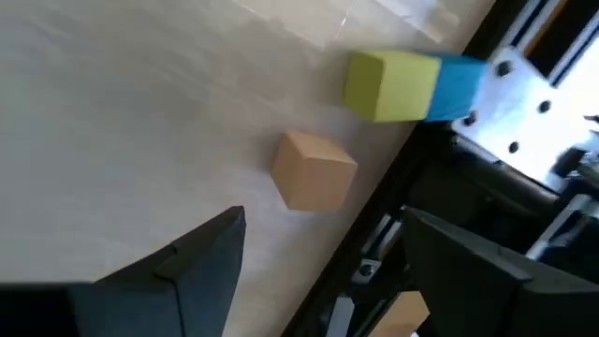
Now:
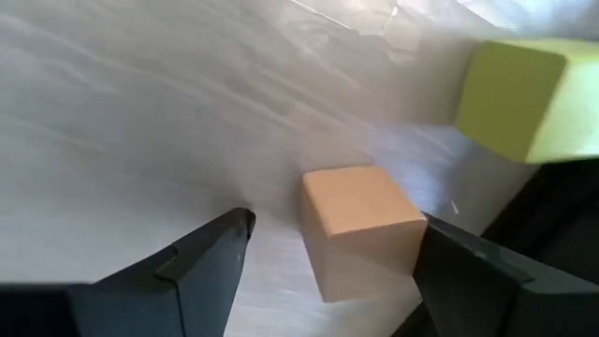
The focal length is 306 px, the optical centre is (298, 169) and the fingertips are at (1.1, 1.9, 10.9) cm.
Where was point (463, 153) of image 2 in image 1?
[354, 129]
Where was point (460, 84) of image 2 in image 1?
[345, 76]
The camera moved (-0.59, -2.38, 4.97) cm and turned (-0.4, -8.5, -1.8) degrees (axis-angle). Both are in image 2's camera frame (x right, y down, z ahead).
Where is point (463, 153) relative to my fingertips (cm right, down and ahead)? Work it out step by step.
In image 1: (354, 129)
Lens distortion: small
Corrected for the turn = (354, 129) rotated by (0.4, 8.5, 1.8) degrees = (404, 128)
Disparity in x = 404 − 463 = -59 px
Pixels from centre = 404 − 298 = 106 px
Depth = (focal length × move right − pixels from centre × move ahead) ÷ disparity = (306 × (-0.59) − 106 × 4.97) ÷ (-59) = (-180.54 − 526.82) ÷ (-59) = -707.36 ÷ (-59) = 12.0 cm
Right of the camera = (x − centre x) × depth ÷ focal length = (463 − 298) × 12.0 ÷ 306 = 6.5 cm
Down from the camera = (y − centre y) × depth ÷ focal length = (153 − 169) × 12.0 ÷ 306 = -0.6 cm
From the fingertips = (right, down, depth) − fingertips = (6.5, -0.6, 12.0) − (1.1, 1.9, 10.9) = (5.4, -2.5, 1.1) cm
Would the fingertips close on that exact spot? no
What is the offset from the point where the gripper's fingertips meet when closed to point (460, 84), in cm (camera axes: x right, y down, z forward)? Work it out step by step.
In image 1: (345, 76)
Lens distortion: small
Corrected for the turn = (345, 76) rotated by (0.4, 8.5, 1.8) degrees = (396, 73)
Disparity in x = 396 − 460 = -64 px
Pixels from centre = 396 − 298 = 98 px
Depth = (focal length × move right − pixels from centre × move ahead) ÷ disparity = (306 × (-0.59) − 98 × 4.97) ÷ (-64) = (-180.54 − 487.06) ÷ (-64) = -667.6 ÷ (-64) = 10.4 cm
Right of the camera = (x − centre x) × depth ÷ focal length = (460 − 298) × 10.4 ÷ 306 = 5.5 cm
Down from the camera = (y − centre y) × depth ÷ focal length = (84 − 169) × 10.4 ÷ 306 = -2.9 cm
From the fingertips = (right, down, depth) − fingertips = (5.5, -2.9, 10.4) − (1.1, 1.9, 10.9) = (4.4, -4.8, -0.5) cm
Would the fingertips close on that exact spot? no
